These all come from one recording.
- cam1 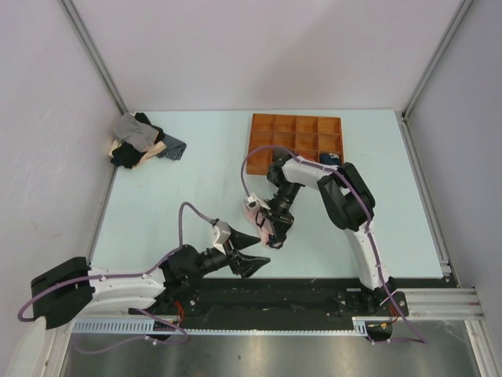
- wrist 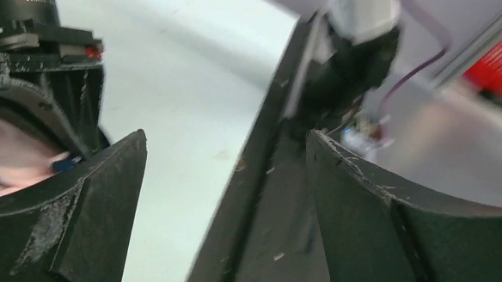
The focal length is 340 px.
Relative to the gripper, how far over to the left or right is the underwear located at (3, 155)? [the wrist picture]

Probably 165 mm to the left.

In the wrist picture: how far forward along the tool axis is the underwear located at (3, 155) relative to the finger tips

It's 44 mm.

